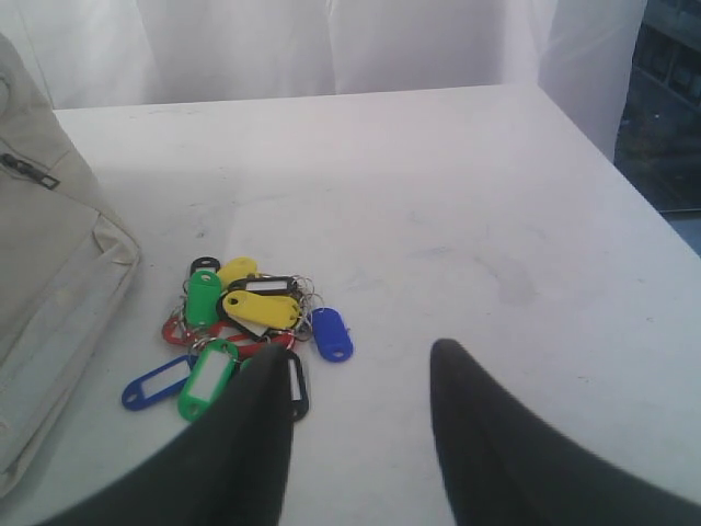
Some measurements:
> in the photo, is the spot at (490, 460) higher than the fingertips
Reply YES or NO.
NO.
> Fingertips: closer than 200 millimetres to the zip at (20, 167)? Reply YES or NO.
NO.
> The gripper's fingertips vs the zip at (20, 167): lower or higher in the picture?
Lower.
